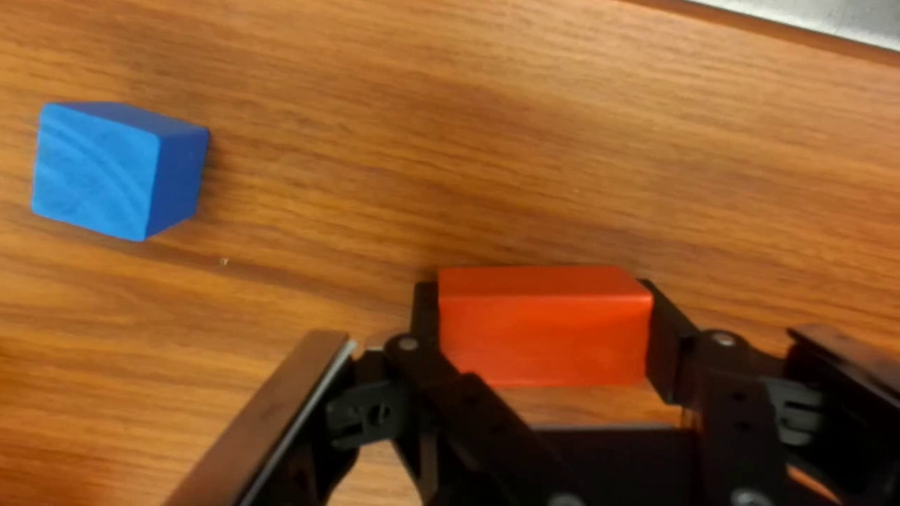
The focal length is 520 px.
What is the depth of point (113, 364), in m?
0.178
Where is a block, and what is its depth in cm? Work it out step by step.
Pixel: (545, 341)
Endpoints: (545, 267), (547, 386)
Apparent size = √((547 − 545)² + (386 − 267)²) = 119 px
True size ≈ 3.6 cm
Depth = focal length × true size / apparent size = 520 × 3.6 / 119 = 15.7 cm
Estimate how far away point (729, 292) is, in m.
0.170
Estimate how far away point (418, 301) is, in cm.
14.5
